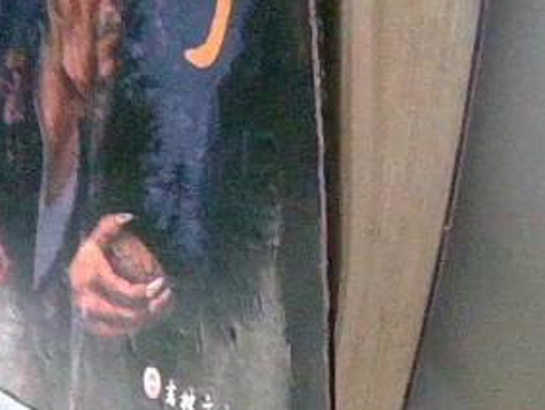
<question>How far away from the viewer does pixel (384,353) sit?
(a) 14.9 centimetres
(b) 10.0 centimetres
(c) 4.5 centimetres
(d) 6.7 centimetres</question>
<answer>(b)</answer>
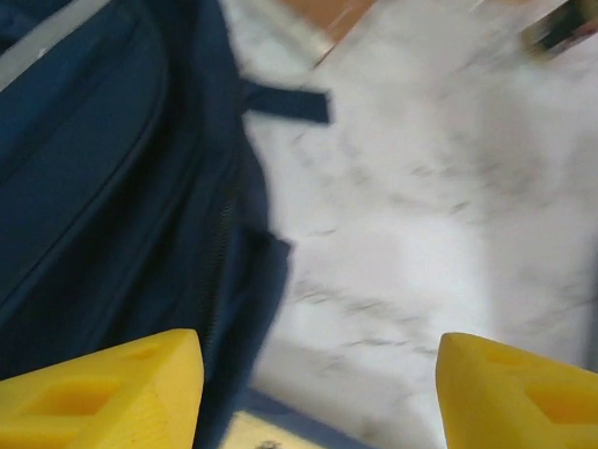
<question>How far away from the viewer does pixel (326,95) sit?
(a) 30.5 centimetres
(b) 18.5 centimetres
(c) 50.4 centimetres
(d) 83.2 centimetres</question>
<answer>(a)</answer>
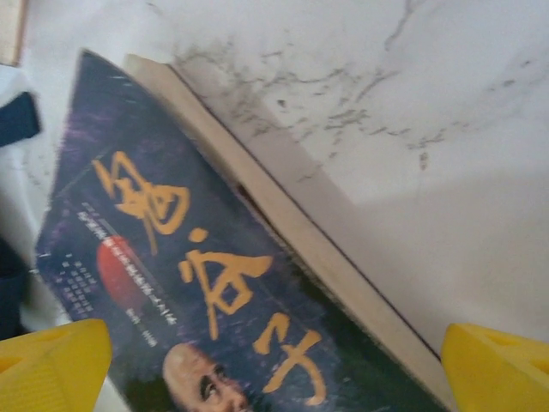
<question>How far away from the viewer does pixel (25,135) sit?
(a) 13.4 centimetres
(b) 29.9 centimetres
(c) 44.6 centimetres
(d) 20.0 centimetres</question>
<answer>(d)</answer>
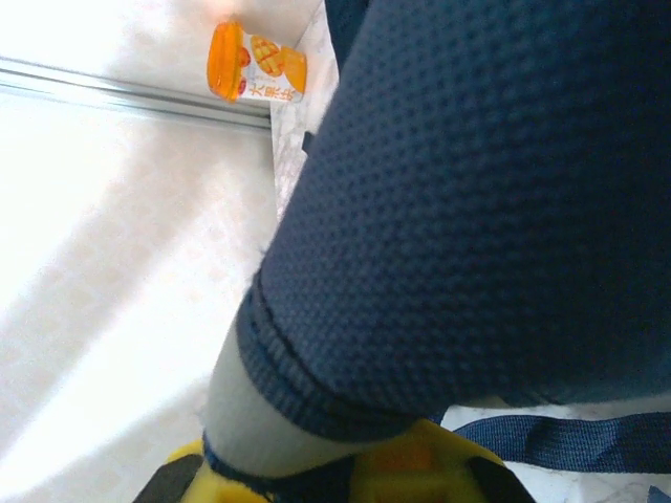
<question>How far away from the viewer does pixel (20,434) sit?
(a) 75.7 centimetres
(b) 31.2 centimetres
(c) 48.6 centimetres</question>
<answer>(c)</answer>
